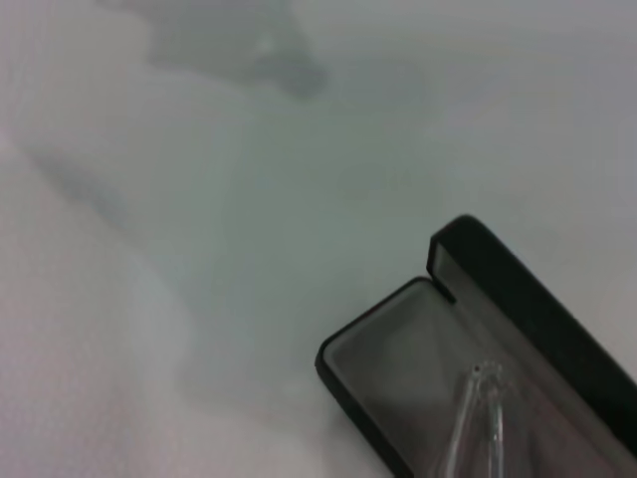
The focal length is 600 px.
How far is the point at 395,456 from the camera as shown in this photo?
0.229 meters

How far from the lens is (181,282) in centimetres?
24.8

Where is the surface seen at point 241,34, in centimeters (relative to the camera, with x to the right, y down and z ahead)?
(-4.5, -11.2, 32.8)

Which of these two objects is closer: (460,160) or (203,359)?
(203,359)

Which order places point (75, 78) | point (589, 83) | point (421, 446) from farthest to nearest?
point (589, 83) > point (75, 78) > point (421, 446)

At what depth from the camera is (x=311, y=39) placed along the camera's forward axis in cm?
33.7

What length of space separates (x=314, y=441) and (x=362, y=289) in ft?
0.227

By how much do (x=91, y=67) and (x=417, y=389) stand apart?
0.214 metres

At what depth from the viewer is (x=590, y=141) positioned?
1.180 ft

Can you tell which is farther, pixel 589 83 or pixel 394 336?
pixel 589 83

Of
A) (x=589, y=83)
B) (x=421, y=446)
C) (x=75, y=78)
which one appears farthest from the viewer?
(x=589, y=83)

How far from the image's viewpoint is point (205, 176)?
27.5cm

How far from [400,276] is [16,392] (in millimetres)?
160

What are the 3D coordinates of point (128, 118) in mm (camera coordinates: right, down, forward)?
(-91, -57, 281)

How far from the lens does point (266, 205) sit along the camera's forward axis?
276mm

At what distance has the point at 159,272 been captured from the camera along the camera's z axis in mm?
248

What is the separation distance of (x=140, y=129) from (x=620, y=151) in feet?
0.903

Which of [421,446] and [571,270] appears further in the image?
[571,270]

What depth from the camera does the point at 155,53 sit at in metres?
0.307

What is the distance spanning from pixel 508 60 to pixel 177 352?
266 millimetres

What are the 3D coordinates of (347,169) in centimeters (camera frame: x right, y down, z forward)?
(1.1, -3.5, 29.7)

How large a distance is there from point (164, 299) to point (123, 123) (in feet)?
0.293

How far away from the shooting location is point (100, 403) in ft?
0.719
